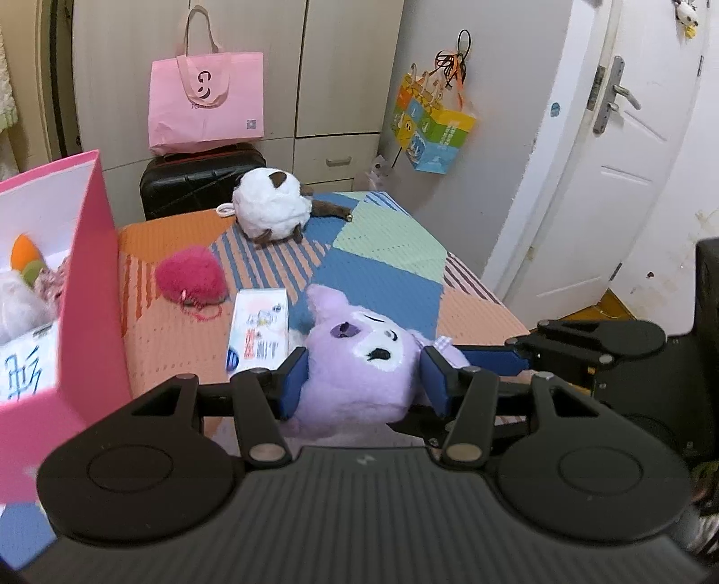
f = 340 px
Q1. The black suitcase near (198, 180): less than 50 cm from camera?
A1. No.

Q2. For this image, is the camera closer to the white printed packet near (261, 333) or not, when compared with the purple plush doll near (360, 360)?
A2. No.

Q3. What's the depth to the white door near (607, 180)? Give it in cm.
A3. 77.6

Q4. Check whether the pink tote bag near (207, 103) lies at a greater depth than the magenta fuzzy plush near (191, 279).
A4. Yes.

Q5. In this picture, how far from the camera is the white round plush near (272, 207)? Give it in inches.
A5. 12.3

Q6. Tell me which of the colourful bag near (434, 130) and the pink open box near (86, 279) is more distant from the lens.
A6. colourful bag

